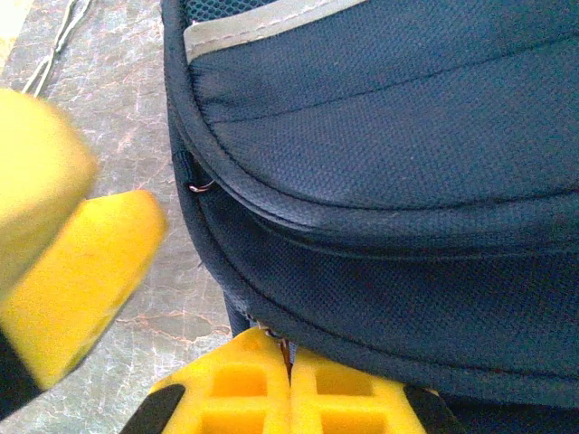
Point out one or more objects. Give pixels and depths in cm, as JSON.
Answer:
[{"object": "bag", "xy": [388, 182], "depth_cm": 6.3}]

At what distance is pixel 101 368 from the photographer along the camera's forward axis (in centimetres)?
24.8

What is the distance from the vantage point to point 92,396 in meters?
0.246

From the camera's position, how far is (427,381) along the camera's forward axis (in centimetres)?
6.0

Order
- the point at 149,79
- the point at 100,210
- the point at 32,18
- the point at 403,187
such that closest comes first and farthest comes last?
the point at 403,187
the point at 100,210
the point at 149,79
the point at 32,18

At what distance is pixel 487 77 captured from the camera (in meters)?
0.065

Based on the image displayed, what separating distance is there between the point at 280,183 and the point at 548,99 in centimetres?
5.0

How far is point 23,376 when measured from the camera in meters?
0.104

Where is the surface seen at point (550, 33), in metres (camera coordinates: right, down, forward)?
(0.048, -0.033, 0.065)

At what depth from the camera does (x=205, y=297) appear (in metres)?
0.226

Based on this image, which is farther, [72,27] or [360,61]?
[72,27]

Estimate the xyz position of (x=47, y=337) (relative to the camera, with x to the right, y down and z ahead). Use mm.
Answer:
(-75, 38, 106)

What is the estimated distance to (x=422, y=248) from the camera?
61mm

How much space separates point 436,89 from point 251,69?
0.132 feet

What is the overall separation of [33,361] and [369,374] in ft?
0.331

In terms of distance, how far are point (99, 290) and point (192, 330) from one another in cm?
12.6

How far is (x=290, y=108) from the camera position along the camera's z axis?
3.00 inches
